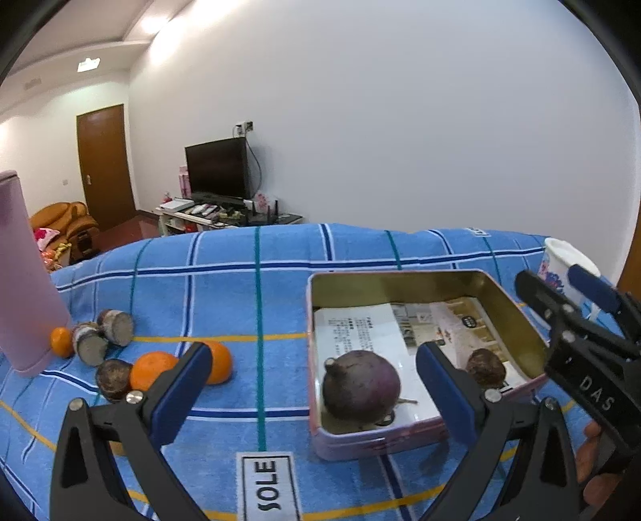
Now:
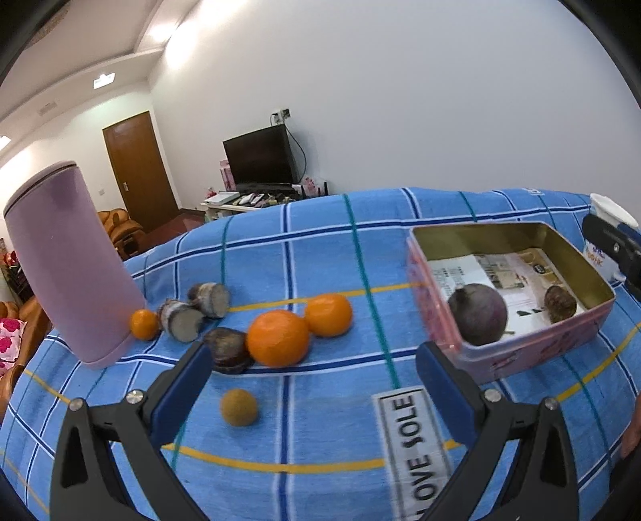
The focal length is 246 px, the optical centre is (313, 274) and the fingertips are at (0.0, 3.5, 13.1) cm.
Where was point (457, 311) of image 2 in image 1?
[328, 385]
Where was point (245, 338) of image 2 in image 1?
[129, 375]
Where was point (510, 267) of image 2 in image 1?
[433, 320]
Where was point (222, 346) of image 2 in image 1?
[111, 379]
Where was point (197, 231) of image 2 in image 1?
[119, 251]
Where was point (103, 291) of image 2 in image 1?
[30, 307]
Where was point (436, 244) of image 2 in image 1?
[346, 290]
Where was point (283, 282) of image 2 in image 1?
[182, 318]
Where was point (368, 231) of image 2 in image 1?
[273, 271]
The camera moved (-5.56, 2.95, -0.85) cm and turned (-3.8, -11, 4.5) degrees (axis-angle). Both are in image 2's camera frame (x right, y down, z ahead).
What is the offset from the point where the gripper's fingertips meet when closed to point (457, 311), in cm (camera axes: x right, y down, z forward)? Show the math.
Same point in image 1: (328, 385)
Lens distortion: too large to triangulate
Depth: about 14.0 cm
Right of the camera: about 9.5 cm
Down from the camera: about 2.4 cm
Offset = (right, down, depth) - fingertips = (9.5, 2.4, 14.0) - (0.0, 3.5, 13.1) = (9.5, -1.1, 0.9) cm
Between the fingers? no
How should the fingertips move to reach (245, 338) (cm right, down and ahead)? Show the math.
Same point in image 1: (129, 375)
Lens distortion: too large to triangulate
Depth: about 18.6 cm
Right of the camera: about -5.4 cm
Down from the camera: about 5.1 cm
Offset = (right, down, depth) - fingertips = (-5.4, 5.1, 18.6) - (0.0, 3.5, 13.1) = (-5.4, 1.6, 5.5) cm
Between the fingers? no
